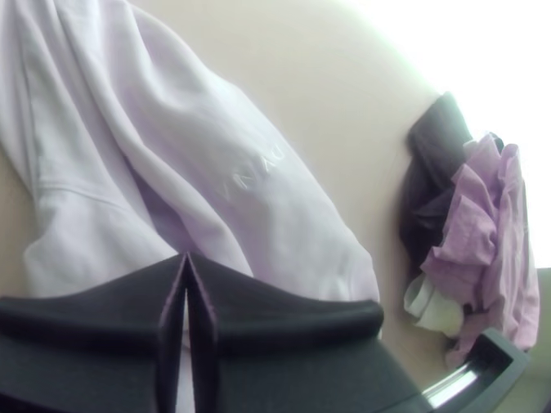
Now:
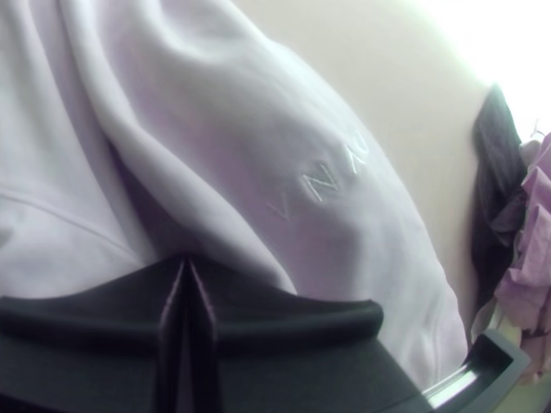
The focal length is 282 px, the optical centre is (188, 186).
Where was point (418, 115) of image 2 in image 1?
[345, 124]
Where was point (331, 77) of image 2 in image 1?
[269, 99]
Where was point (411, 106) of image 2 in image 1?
[339, 117]
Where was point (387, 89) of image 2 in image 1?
[317, 105]
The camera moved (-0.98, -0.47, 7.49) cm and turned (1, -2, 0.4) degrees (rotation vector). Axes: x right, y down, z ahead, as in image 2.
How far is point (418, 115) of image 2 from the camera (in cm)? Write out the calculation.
Match in image 1: (345, 124)
Lens distortion: too large to triangulate
Depth by eye ≈ 13.9 cm
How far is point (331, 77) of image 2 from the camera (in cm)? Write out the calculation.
Match in image 1: (269, 99)
Lens distortion: too large to triangulate
Depth by eye ≈ 13.7 cm
